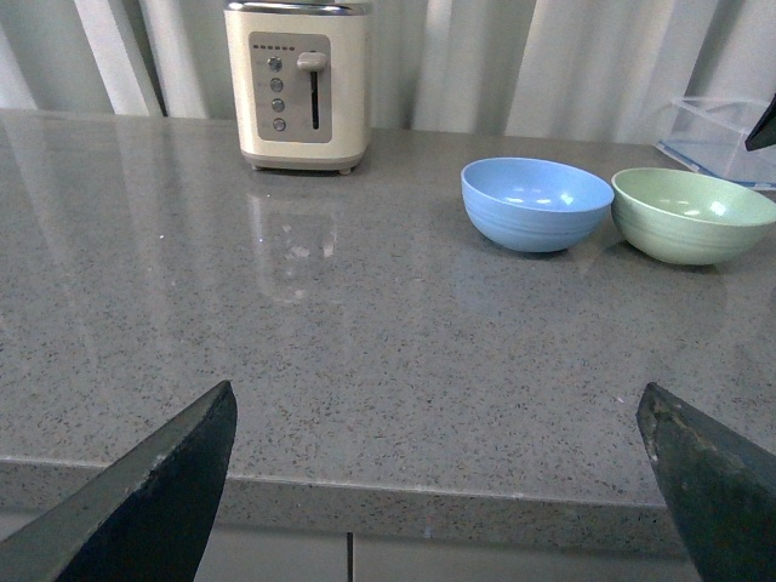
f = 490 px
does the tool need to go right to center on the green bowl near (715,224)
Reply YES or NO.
YES.

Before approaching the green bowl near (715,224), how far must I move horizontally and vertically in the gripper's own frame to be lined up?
Right by 24.1 centimeters, down by 6.5 centimeters.

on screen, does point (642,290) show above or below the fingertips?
Above.

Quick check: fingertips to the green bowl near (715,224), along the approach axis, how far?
26.6 centimeters.

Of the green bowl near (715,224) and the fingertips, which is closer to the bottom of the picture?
The fingertips.

